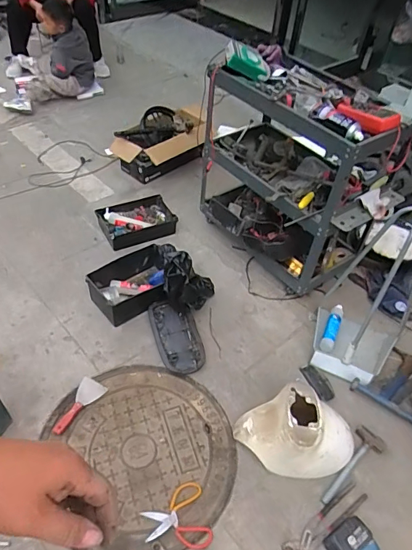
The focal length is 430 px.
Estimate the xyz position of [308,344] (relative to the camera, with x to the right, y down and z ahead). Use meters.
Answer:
(0.372, 0.251, 1.539)

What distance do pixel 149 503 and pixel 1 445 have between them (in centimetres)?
96.9

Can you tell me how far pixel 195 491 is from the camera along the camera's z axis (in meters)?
1.176

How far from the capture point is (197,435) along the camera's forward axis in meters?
1.290

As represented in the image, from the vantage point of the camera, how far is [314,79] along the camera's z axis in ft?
5.241

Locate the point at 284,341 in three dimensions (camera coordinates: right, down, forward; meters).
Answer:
(0.288, 0.242, 1.551)

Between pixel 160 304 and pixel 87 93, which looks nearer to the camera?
pixel 160 304

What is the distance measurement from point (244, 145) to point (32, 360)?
44.88 inches

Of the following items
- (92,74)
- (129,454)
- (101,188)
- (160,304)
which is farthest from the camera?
(92,74)

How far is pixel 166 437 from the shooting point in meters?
1.284

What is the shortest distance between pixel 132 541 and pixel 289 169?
1303mm

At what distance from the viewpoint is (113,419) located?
4.265 feet

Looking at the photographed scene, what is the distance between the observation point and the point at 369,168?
2.183m

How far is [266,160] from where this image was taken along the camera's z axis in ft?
5.492

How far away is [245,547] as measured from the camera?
1.094m

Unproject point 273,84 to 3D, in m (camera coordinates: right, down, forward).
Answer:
(0.238, -0.670, 1.524)

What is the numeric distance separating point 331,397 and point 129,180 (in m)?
1.320

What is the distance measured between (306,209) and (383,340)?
0.560 metres

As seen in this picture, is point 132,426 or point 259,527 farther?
point 132,426

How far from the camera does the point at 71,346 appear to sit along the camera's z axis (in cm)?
143.2

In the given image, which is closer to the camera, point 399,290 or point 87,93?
point 399,290

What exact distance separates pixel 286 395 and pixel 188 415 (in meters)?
0.329

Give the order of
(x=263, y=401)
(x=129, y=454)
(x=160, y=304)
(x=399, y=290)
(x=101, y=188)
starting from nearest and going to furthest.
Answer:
1. (x=129, y=454)
2. (x=263, y=401)
3. (x=160, y=304)
4. (x=399, y=290)
5. (x=101, y=188)
